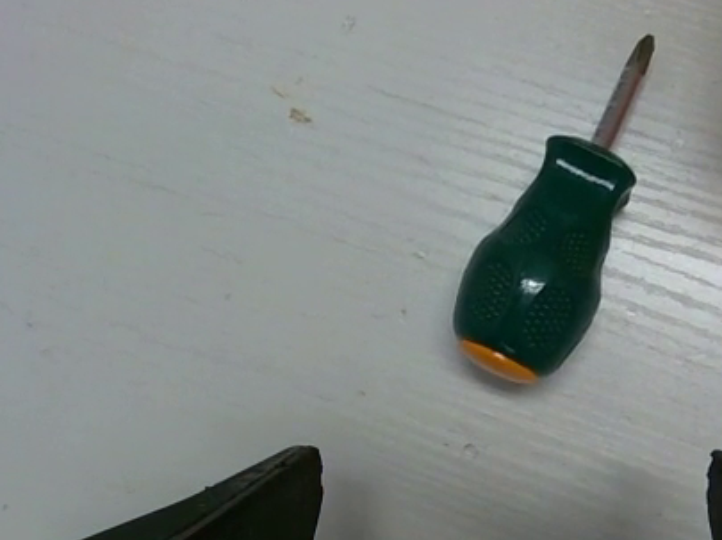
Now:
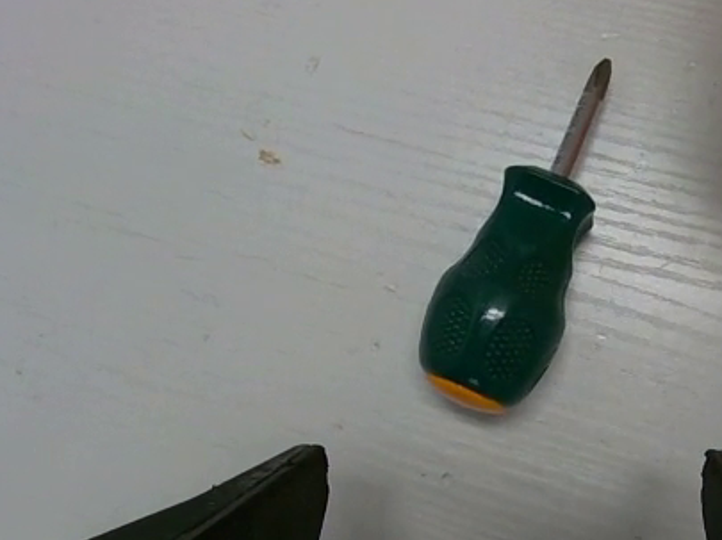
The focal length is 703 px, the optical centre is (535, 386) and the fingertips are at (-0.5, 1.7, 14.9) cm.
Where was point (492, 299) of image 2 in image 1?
[533, 267]
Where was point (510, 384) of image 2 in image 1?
[547, 353]
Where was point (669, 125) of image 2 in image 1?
[706, 105]
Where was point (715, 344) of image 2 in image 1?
out of view
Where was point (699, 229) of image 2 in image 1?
out of view
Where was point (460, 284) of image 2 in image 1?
[501, 250]
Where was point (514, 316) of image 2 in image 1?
[554, 285]
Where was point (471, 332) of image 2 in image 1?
[511, 299]
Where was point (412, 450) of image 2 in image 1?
[438, 419]
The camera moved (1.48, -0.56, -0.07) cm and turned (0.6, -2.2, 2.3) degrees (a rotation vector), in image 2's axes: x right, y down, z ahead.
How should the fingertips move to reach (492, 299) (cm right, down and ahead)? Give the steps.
Match in image 1: (533, 267)
Lens distortion: small
Corrected for the turn = (533, 267) rotated by (-0.6, 2.2, -2.3) degrees = (555, 274)
Parallax in x = 555 − 492 = 63 px
Pixels from centre = 555 − 535 = 20 px
Depth = (focal length × move right − pixels from centre × move ahead) / parallax = (703 × 1.48 − 20 × (-0.07)) / 63 = (1040.44 − (-1.4)) / 63 = 1041.84 / 63 = 16.5 cm
Right of the camera = (x − centre x) × depth / focal length = (492 − 535) × 16.5 / 703 = -1.0 cm
Down from the camera = (y − centre y) × depth / focal length = (299 − 386) × 16.5 / 703 = -2.0 cm
From the fingertips = (right, down, depth) − fingertips = (-1.0, -2.0, 16.5) − (-0.5, 1.7, 14.9) = (-0.5, -3.7, 1.6) cm
Between the fingers? no
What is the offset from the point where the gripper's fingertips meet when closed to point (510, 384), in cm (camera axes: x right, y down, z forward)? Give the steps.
Match in image 1: (547, 353)
Lens distortion: small
Corrected for the turn = (547, 353) rotated by (-0.6, 2.2, -2.3) degrees = (573, 359)
Parallax in x = 573 − 510 = 63 px
Pixels from centre = 573 − 535 = 38 px
Depth = (focal length × move right − pixels from centre × move ahead) / parallax = (703 × 1.48 − 38 × (-0.07)) / 63 = (1040.44 − (-2.66)) / 63 = 1043.1 / 63 = 16.6 cm
Right of the camera = (x − centre x) × depth / focal length = (510 − 535) × 16.6 / 703 = -0.6 cm
Down from the camera = (y − centre y) × depth / focal length = (384 − 386) × 16.6 / 703 = 0.0 cm
From the fingertips = (right, down, depth) − fingertips = (-0.6, 0.0, 16.6) − (-0.5, 1.7, 14.9) = (-0.1, -1.7, 1.7) cm
Between the fingers? no
